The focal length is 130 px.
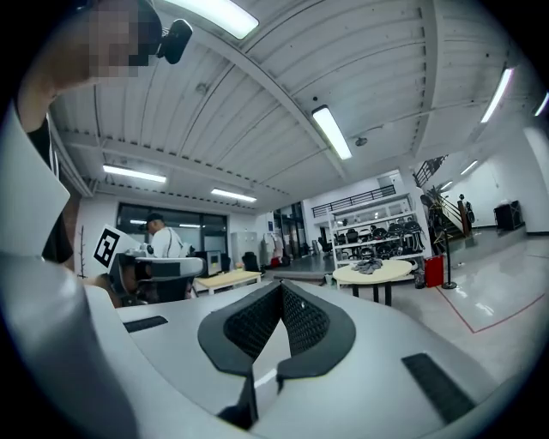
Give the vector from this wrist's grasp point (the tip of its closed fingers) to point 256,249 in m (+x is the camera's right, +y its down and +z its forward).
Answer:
(-0.836, 1.090, 4.498)

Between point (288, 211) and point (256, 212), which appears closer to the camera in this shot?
point (256, 212)

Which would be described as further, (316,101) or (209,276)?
(209,276)

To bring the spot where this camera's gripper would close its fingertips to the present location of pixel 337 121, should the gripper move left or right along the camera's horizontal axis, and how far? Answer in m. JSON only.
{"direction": "right", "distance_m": 0.873}

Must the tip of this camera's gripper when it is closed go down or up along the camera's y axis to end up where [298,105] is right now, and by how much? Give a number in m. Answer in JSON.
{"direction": "up", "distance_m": 1.482}

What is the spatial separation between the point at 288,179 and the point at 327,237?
257.75 inches

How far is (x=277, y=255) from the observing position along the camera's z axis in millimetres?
5624

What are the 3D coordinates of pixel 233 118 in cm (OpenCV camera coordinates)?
(-61.1, -131.2, 141.0)

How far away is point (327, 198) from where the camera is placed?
8.477 m

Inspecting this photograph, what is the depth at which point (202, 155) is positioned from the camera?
76.77 inches

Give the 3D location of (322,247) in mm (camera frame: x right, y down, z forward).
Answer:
(2237, 1540, 6466)

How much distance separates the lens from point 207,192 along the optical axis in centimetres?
339.3

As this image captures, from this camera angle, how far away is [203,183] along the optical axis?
2.937 m

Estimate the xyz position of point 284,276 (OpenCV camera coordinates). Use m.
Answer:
(0.144, 1.946, 4.061)

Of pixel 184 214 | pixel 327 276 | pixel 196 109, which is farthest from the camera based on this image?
pixel 184 214

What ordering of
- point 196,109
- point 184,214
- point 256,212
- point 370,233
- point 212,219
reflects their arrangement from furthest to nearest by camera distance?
point 256,212 → point 212,219 → point 184,214 → point 370,233 → point 196,109

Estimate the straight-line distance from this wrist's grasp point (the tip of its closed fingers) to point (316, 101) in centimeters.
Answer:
198.7

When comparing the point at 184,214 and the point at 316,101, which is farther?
the point at 184,214

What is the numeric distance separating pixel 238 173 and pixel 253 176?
0.372 m

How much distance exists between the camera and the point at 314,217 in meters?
8.574

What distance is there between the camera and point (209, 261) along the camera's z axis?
2.039 metres

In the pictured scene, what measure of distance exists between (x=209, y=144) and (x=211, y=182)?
4.379ft

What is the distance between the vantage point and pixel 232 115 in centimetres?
135.5

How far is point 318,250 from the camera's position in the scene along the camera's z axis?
838.2cm

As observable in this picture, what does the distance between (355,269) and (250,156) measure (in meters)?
2.479

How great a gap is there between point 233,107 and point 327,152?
5.330ft

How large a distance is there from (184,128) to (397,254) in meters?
4.229
